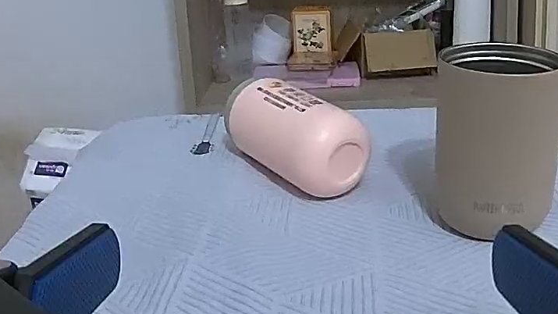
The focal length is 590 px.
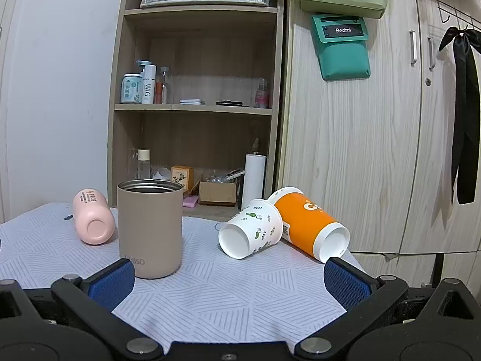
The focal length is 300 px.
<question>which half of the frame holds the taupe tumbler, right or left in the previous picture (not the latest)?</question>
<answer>right</answer>
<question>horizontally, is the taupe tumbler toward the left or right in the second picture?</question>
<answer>left</answer>
